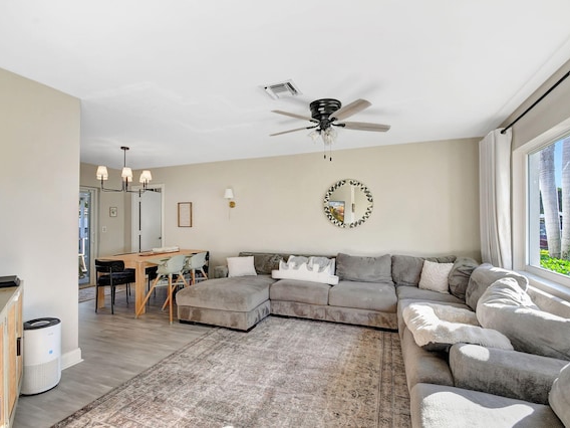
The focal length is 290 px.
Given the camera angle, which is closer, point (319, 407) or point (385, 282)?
point (319, 407)

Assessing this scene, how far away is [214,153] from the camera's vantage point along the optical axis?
494 cm

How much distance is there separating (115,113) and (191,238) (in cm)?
318

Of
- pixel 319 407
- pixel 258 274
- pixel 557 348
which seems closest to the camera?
pixel 557 348

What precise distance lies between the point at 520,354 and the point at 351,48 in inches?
80.6

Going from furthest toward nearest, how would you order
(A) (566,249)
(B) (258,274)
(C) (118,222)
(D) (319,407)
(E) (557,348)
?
(C) (118,222) → (B) (258,274) → (A) (566,249) → (D) (319,407) → (E) (557,348)

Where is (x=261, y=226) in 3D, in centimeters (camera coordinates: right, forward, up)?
(-43, 526, -23)

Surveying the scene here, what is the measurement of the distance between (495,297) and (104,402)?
2.94m

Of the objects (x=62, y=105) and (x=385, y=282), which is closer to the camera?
(x=62, y=105)

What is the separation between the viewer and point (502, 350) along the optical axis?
158cm

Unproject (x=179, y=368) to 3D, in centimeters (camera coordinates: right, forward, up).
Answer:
(-95, 257, -138)

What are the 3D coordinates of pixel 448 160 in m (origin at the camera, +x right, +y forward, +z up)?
(2.38, 4.27, 0.78)

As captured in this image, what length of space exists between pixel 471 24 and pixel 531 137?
171 centimetres

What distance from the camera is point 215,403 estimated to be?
2.08m

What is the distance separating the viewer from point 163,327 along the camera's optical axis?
358 cm

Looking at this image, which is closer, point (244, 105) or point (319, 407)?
point (319, 407)

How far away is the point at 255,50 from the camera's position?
77.4 inches

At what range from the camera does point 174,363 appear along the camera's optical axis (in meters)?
2.66

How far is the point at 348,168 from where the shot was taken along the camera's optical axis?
4.73m

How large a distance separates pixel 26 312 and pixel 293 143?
3.59 meters

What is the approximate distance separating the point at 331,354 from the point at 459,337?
4.83ft

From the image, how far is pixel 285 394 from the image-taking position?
2198mm

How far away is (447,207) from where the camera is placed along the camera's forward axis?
168 inches
